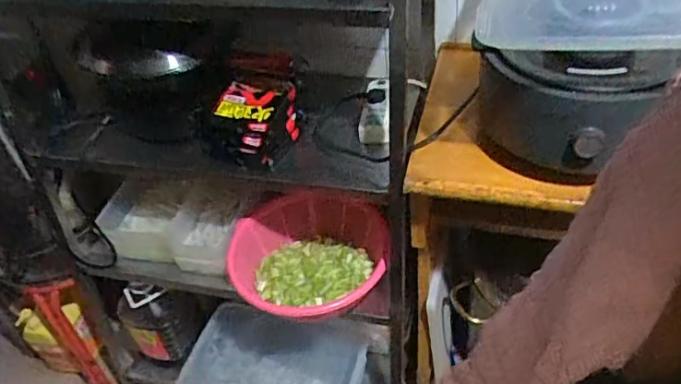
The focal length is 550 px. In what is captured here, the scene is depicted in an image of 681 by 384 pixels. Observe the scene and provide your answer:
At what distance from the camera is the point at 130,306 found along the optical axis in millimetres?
1460

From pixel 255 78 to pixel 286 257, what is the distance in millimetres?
419

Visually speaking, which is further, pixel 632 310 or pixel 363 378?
pixel 363 378

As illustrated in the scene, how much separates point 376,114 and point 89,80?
57.5 cm

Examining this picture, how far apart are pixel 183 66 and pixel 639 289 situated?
3.136ft

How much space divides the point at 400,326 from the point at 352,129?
480mm

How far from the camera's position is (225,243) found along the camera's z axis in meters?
1.33

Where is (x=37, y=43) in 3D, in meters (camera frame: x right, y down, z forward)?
(-0.610, -0.298, 1.134)

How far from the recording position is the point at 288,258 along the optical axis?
4.156 ft

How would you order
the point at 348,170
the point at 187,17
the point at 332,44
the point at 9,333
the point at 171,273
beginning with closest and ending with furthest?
the point at 187,17 < the point at 348,170 < the point at 332,44 < the point at 171,273 < the point at 9,333

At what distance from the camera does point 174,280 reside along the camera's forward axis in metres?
1.34

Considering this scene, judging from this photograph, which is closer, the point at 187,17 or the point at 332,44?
the point at 187,17

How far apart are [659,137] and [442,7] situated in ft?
3.11

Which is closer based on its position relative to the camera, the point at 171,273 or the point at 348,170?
the point at 348,170

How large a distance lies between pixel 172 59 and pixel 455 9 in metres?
0.58

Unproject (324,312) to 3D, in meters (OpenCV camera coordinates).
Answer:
(-0.031, 0.235, 1.076)

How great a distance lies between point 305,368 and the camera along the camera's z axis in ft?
4.61

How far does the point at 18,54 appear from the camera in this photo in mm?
1173

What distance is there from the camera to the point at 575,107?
739 mm

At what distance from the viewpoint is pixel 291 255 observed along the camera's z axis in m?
1.28

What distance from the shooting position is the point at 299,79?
115.4 cm

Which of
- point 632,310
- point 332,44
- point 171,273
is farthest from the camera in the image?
point 171,273

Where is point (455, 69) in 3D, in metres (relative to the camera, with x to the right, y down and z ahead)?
(0.250, -0.266, 1.202)
